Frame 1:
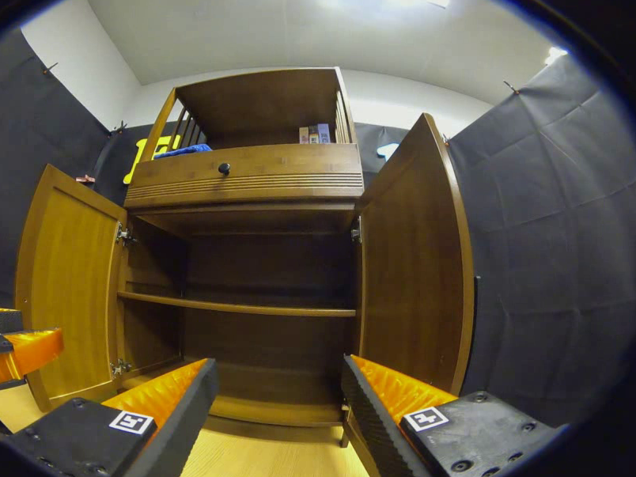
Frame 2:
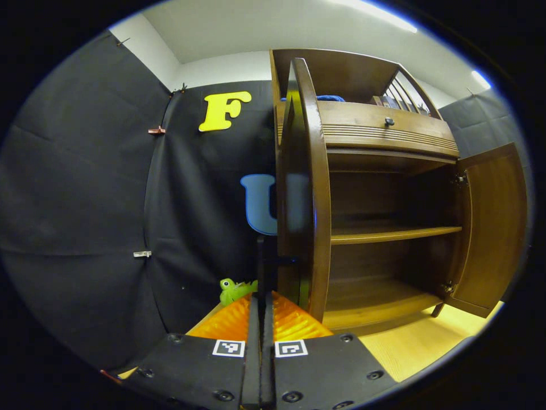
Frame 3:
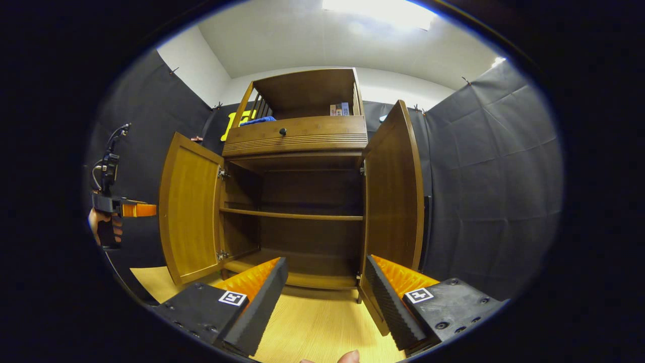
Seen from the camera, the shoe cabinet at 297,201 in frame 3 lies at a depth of 34 inches.
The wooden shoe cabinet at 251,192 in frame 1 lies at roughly 20 inches from the camera.
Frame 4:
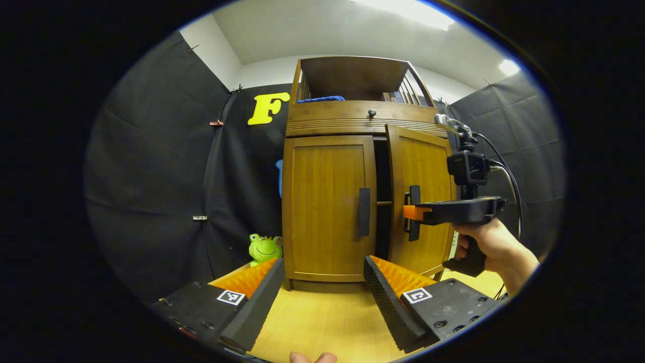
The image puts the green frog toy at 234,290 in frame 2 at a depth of 19 inches.
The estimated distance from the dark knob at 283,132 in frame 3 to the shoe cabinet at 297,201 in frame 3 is 18 inches.
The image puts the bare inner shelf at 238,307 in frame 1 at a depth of 17 inches.
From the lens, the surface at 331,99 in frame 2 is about 17 inches away.
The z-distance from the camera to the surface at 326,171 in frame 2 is 5 inches.
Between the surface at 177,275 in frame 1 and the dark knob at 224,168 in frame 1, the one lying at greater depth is the surface at 177,275 in frame 1.
